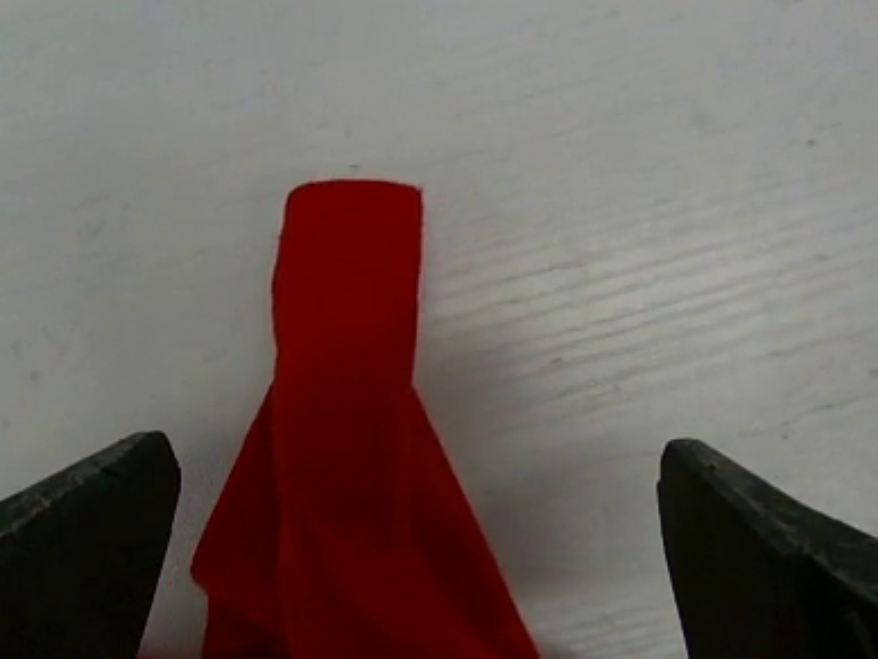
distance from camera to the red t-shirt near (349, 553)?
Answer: Close to 17.6 cm.
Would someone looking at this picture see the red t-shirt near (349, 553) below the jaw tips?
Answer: Yes.
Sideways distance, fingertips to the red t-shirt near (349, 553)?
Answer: Just about 1.3 cm to the left.
